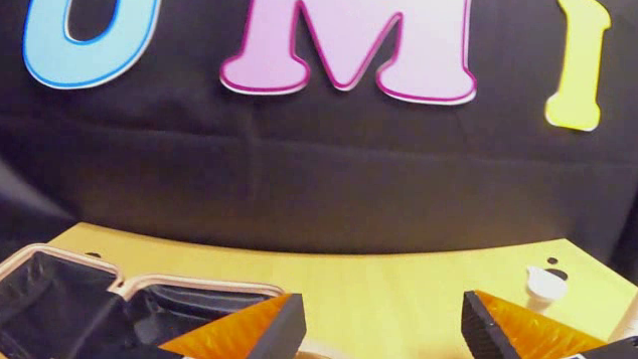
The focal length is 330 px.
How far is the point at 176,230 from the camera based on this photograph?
543 millimetres

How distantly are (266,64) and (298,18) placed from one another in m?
0.08

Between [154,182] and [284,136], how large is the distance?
23.8cm

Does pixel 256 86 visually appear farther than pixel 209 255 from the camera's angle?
No

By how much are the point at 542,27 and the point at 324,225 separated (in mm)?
521

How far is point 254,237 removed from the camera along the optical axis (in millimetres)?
538

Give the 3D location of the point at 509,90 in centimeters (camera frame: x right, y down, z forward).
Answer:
(28.9, -15.5, 42.2)

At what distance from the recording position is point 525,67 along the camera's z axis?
40.7 centimetres

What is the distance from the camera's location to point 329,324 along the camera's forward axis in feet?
1.34

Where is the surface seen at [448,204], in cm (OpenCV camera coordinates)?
(21.1, 5.0, 50.8)

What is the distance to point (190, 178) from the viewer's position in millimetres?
479

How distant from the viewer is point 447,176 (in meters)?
0.48

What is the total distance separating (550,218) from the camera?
537mm

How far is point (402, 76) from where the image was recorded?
410 mm

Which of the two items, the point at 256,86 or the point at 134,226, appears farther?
the point at 134,226

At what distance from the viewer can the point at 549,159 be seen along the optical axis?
1.558 ft

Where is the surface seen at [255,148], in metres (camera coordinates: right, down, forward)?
(-0.092, -0.048, 0.456)

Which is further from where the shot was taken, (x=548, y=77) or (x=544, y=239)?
(x=544, y=239)

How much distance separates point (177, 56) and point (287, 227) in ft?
1.11

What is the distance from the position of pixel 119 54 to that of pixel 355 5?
1.152 feet

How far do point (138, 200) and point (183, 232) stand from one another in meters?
0.10
